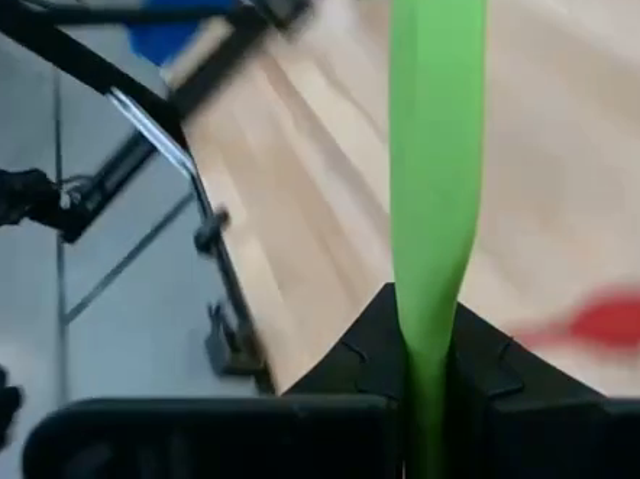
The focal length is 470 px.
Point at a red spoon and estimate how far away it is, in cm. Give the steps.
Location: (624, 320)
Endpoints: (593, 294), (593, 348)
Span in the image = 348 - 294 = 54 px
Physical span ≈ 3.7 cm
Distance from the camera = focal length × physical span / span in the image = 470 × 3.7 / 54 = 32.2 cm
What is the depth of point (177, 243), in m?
2.048
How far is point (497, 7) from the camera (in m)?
0.474
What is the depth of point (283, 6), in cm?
29.9
